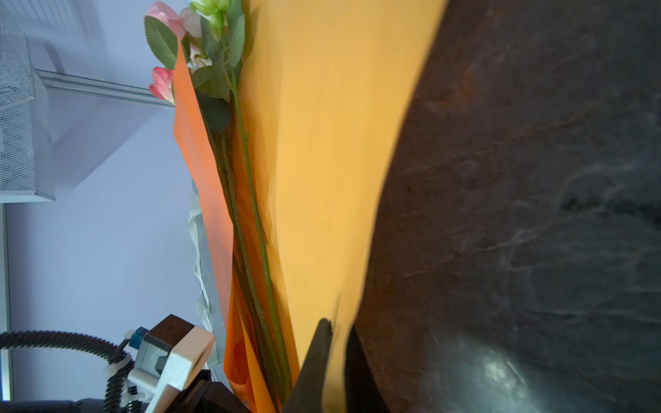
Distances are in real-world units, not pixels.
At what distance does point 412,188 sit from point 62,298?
0.906 meters

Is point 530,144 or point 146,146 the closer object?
point 530,144

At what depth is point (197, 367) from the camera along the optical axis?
0.192m

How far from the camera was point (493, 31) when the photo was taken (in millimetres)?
81

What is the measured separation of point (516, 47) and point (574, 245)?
0.200ft

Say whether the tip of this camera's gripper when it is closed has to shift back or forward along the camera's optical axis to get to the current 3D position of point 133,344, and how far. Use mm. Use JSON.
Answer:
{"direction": "forward", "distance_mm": 96}

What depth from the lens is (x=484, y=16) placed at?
0.271 ft

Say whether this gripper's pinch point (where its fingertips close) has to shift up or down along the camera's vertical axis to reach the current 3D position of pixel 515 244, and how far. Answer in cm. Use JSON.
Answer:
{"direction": "up", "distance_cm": 3.6}

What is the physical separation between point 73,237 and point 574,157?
3.052 ft

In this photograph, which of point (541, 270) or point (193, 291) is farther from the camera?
point (193, 291)

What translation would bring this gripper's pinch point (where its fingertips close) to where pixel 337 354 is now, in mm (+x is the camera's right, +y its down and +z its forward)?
(3, 28, 30)

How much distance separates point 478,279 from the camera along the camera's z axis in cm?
8.9

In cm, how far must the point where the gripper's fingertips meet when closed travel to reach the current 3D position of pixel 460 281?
5.6

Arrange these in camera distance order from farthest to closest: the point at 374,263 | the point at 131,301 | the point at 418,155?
the point at 131,301 → the point at 374,263 → the point at 418,155

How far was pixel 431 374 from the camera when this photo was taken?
107 millimetres

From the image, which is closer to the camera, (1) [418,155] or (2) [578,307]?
(2) [578,307]

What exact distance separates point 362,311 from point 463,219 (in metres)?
0.083

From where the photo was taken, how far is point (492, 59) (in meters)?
0.082

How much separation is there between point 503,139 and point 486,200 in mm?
21

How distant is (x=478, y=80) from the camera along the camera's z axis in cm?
8.5

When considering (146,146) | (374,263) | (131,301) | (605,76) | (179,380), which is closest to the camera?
(605,76)

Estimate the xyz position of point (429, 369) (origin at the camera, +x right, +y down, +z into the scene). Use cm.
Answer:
(4.4, 7.4, 10.7)

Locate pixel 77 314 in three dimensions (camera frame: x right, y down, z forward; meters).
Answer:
(-0.664, 0.281, 0.602)

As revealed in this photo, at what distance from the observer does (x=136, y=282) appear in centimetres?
66.6

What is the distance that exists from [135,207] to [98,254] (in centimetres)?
14.3

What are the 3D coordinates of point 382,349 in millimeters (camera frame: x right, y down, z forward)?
(28, 79, 130)

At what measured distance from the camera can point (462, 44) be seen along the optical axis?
0.089 metres
